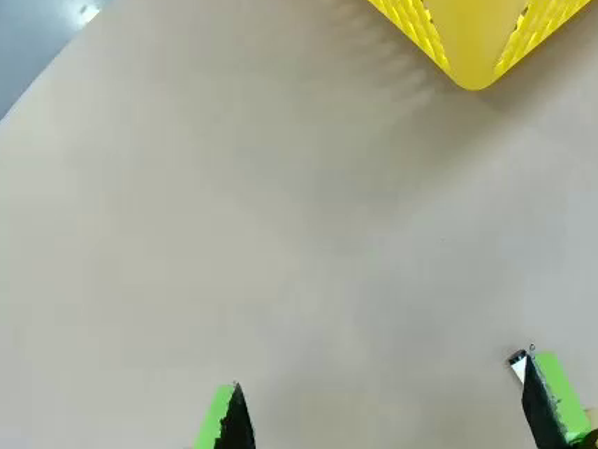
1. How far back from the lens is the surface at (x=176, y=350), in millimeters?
273 millimeters
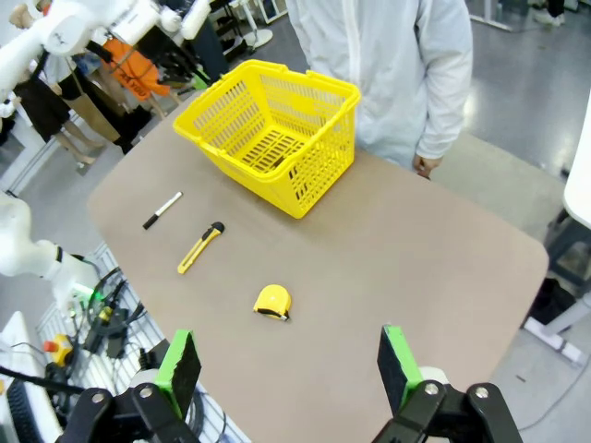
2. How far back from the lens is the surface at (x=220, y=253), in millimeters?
707 millimeters
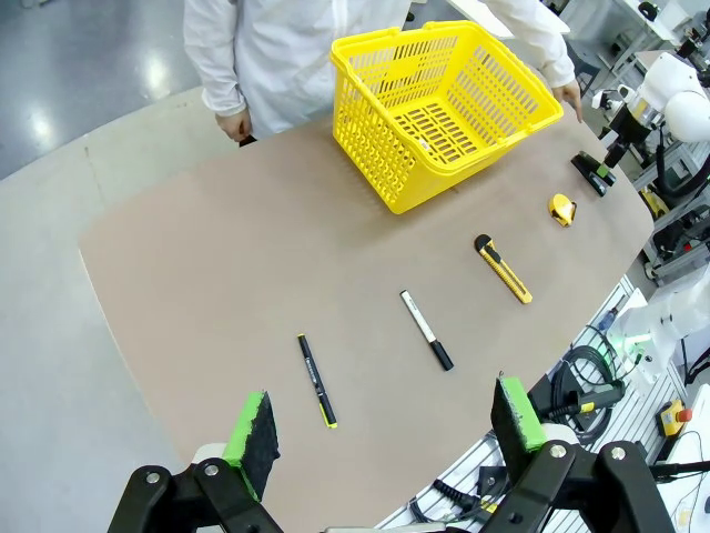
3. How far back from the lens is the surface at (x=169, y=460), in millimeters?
1110 millimeters
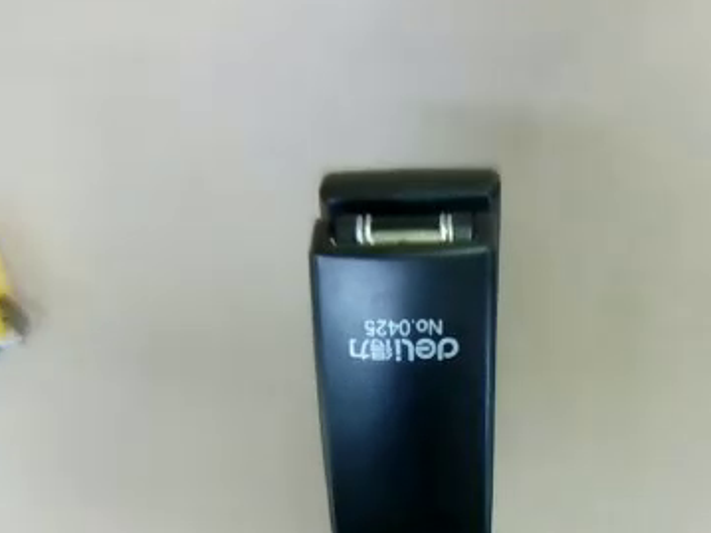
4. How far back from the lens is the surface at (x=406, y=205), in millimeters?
102 millimeters
